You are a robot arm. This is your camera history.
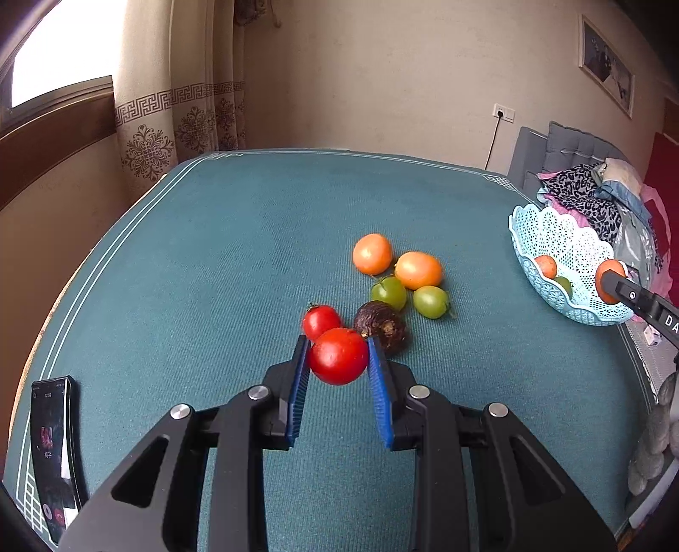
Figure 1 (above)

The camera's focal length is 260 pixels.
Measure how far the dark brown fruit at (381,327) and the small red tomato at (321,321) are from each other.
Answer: Approximately 4.3 centimeters.
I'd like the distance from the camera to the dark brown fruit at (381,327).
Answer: Approximately 18.1 centimeters.
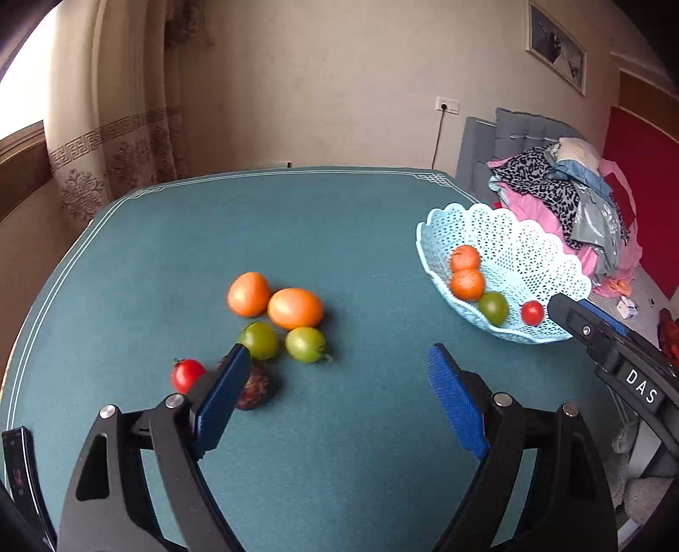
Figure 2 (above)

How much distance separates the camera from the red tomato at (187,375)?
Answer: Approximately 15.7 centimeters.
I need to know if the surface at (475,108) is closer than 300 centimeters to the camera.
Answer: Yes.
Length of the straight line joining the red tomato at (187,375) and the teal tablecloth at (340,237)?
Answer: Approximately 24.1 centimeters.
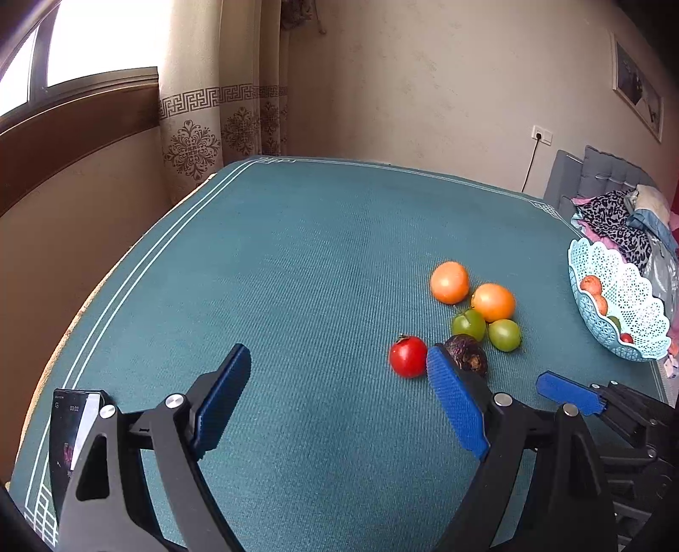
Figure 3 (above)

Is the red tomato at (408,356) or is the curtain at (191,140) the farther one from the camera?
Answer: The curtain.
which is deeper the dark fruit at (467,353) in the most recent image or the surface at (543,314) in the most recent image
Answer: The surface at (543,314) in the most recent image.
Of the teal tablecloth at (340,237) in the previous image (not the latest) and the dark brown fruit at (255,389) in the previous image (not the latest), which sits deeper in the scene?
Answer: The teal tablecloth.
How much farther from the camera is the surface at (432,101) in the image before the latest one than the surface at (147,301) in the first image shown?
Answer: 105.9 centimeters.
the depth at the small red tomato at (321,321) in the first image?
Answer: Approximately 18.3 centimeters.
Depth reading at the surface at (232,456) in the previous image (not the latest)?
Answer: Approximately 13.7 centimeters.
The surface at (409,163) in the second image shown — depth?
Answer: Approximately 151.8 centimeters.
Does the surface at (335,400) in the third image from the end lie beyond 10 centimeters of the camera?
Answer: Yes.
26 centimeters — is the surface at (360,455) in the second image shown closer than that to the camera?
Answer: Yes.
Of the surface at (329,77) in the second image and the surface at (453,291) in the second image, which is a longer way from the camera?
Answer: The surface at (329,77) in the second image.
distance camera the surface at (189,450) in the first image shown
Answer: Approximately 5.4 centimeters.
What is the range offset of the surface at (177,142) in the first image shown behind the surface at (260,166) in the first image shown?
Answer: Approximately 15.8 centimeters.
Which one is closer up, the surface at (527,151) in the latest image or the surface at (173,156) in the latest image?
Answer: The surface at (173,156) in the latest image.
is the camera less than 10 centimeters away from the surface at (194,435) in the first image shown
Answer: Yes.
